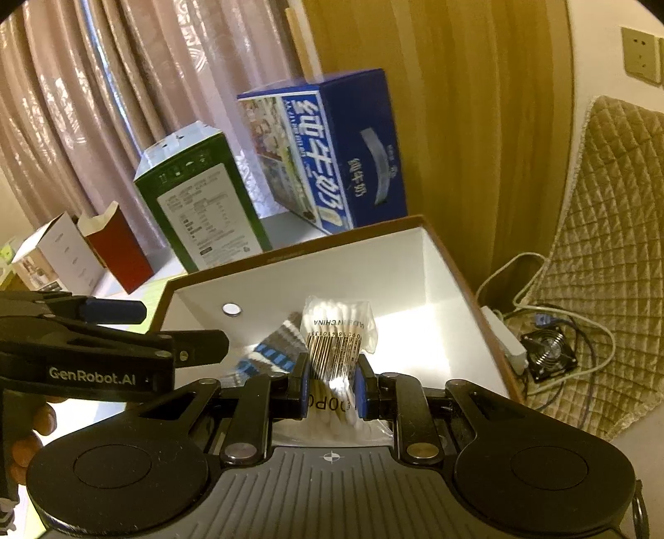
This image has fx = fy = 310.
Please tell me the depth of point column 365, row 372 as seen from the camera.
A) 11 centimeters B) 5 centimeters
A)
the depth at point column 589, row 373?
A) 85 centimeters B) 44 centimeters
B)
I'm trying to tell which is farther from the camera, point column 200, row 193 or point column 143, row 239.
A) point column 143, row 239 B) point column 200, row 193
A)
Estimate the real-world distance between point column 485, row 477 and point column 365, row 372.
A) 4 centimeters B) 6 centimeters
B)
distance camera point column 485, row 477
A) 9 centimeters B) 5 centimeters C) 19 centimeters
B)
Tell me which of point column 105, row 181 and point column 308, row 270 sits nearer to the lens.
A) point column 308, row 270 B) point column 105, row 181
A)
